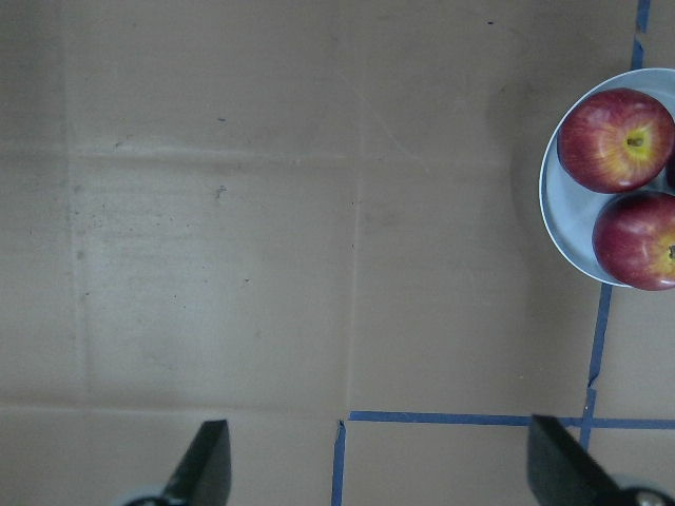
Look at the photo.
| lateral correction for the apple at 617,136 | Right |
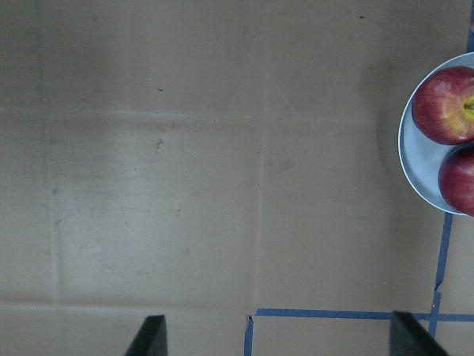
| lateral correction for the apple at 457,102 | Right |
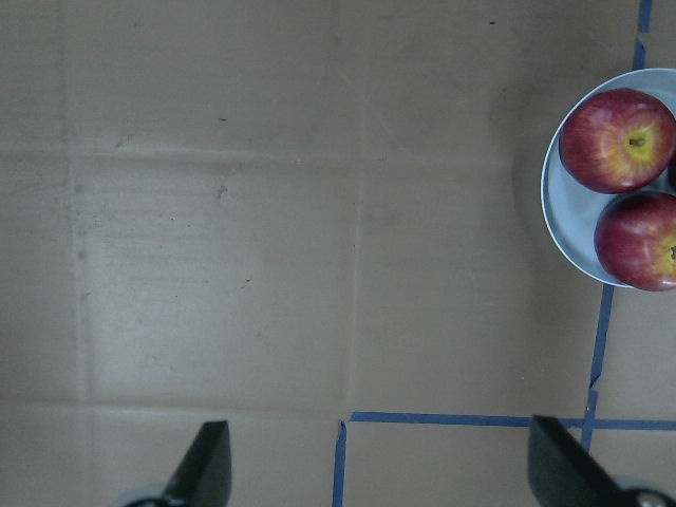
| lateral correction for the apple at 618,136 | Right |
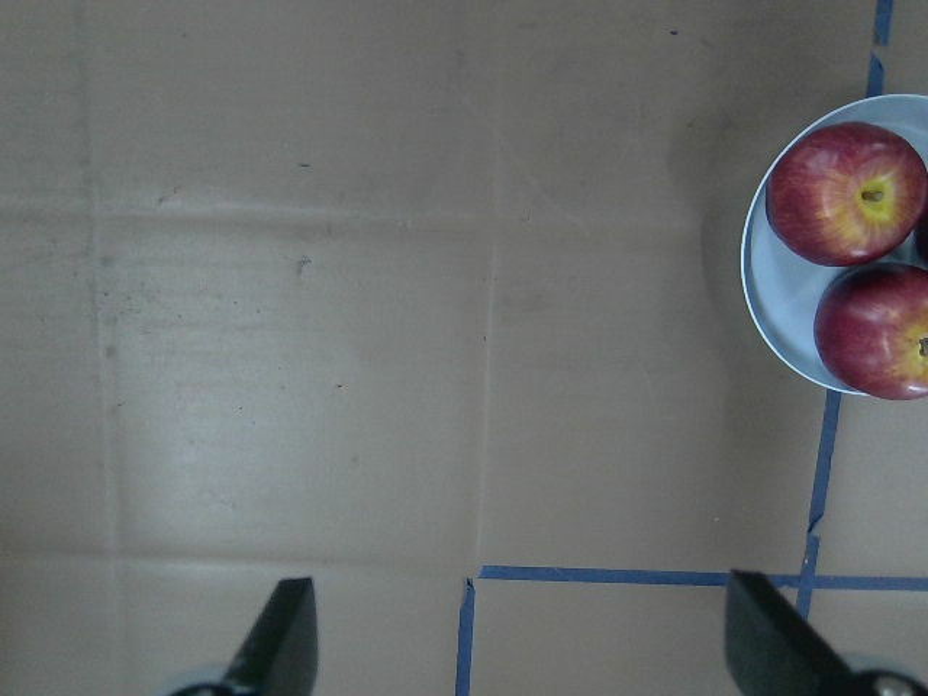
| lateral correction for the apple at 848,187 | Right |
